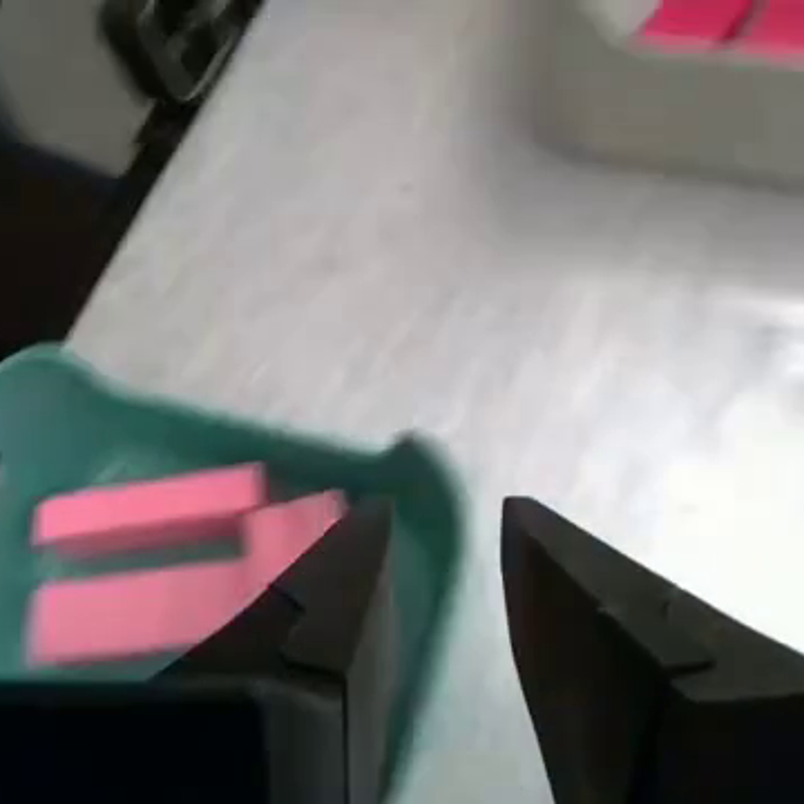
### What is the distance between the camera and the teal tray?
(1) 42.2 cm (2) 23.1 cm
(2)

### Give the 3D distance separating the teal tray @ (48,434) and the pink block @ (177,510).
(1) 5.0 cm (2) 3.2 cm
(1)

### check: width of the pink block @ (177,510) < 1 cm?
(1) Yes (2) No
(2)

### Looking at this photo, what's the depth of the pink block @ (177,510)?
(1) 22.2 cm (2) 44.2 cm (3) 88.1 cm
(1)

